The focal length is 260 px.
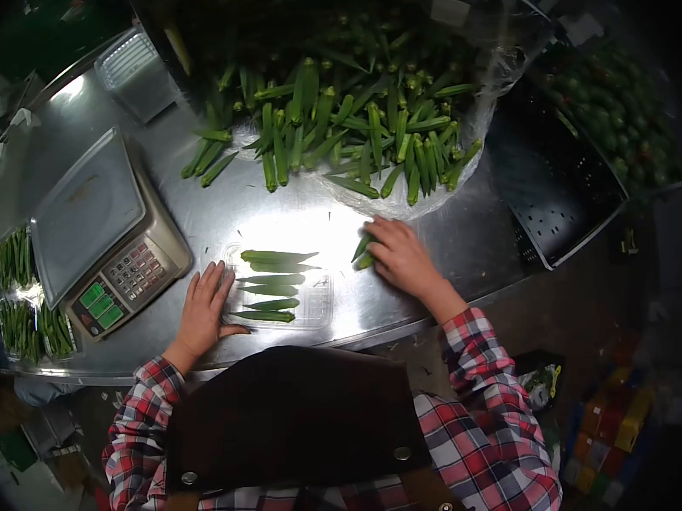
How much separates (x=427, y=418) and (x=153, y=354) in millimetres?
484

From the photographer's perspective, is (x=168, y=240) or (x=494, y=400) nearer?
(x=494, y=400)

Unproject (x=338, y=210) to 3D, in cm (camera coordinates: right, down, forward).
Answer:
(-0.5, -8.4, 48.3)

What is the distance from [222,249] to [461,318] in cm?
42.3

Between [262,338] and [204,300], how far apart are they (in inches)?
5.14

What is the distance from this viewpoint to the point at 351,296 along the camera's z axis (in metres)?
0.469

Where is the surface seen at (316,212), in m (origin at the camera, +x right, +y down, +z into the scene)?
(-0.045, -0.079, 0.478)

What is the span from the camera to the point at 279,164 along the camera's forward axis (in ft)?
1.451

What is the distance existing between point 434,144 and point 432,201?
11.9 cm

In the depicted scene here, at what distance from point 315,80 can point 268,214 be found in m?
0.256

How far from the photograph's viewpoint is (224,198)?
45.7 cm

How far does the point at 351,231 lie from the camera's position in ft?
1.587

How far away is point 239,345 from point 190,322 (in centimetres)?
11.8

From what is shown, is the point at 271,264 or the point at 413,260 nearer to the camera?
the point at 413,260

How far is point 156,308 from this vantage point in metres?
0.408

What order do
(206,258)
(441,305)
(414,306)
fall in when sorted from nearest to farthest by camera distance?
1. (441,305)
2. (206,258)
3. (414,306)

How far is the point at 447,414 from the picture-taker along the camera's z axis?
189 mm

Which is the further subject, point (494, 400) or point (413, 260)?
point (413, 260)

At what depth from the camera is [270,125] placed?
41.3 cm

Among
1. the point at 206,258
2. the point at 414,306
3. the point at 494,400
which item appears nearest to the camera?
the point at 494,400

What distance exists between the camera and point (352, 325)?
1.516ft

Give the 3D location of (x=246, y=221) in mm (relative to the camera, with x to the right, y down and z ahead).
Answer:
(-173, -63, 458)

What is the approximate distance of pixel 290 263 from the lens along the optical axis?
45.2 cm
